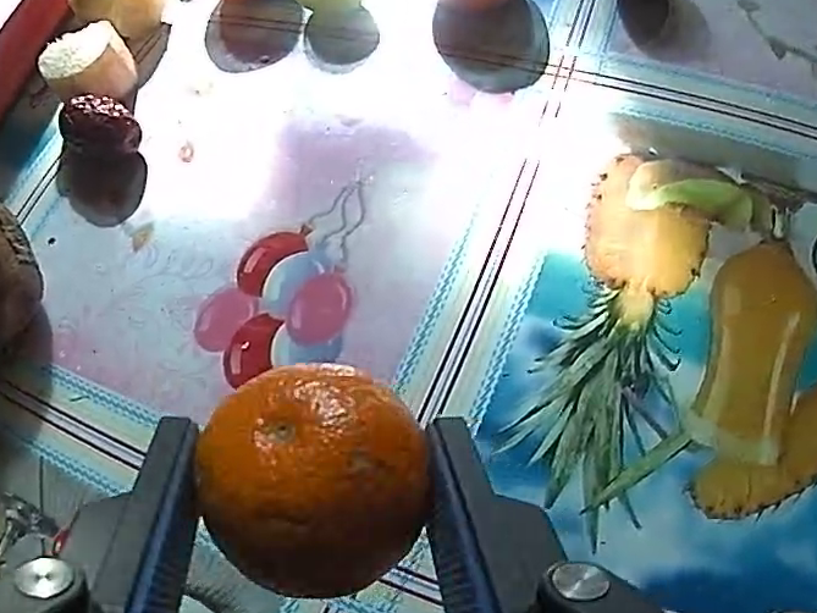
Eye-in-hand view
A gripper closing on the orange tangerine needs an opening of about 3.4 cm.
